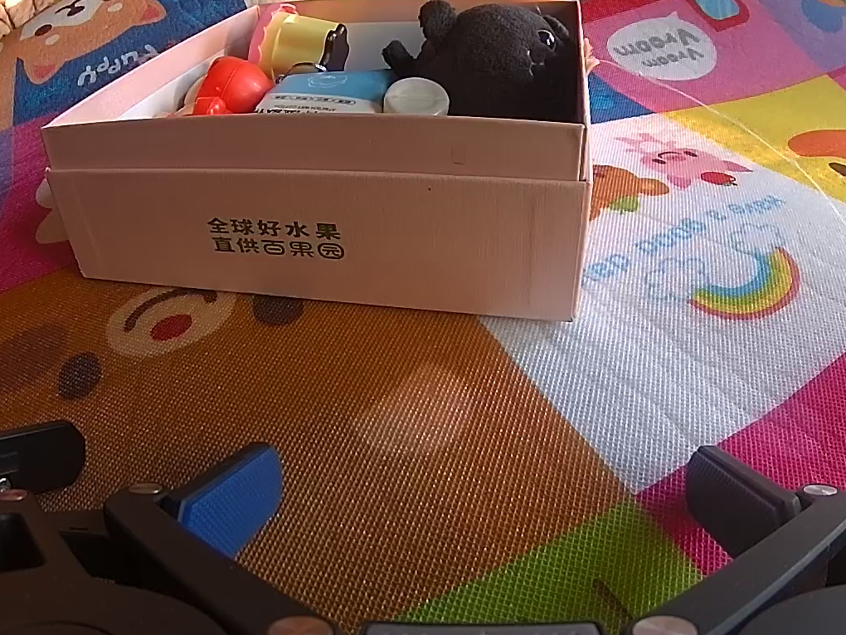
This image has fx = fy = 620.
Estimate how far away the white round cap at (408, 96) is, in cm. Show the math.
Actual size ~ 2.6 cm
Endpoints: (384, 95), (448, 98)
Size in pixels = sqrt((448 - 384)**2 + (98 - 95)**2) = 64 px
Distance = focal length * actual size / size in pixels = 620 * 2.6 / 64 = 25.2 cm
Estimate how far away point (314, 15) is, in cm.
32.6
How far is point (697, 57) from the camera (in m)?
0.415
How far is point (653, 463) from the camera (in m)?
0.156
